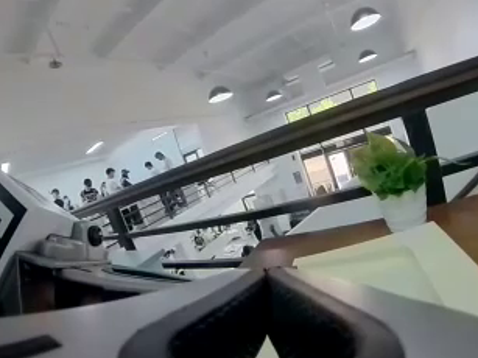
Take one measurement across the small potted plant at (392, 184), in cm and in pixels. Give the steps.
Actual size ~ 12.5 cm
Endpoints: (358, 179), (425, 189)
Size in pixels = sqrt((425 - 358)**2 + (189 - 179)**2) = 68 px
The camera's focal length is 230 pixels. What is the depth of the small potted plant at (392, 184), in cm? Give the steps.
Distance = focal length * actual size / size in pixels = 230 * 12.5 / 68 = 42.3 cm
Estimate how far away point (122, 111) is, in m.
4.310
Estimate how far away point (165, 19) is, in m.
3.552
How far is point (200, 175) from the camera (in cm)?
77.6
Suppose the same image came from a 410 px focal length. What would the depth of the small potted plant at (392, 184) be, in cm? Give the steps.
Distance = focal length * actual size / size in pixels = 410 * 12.5 / 68 = 75.4 cm
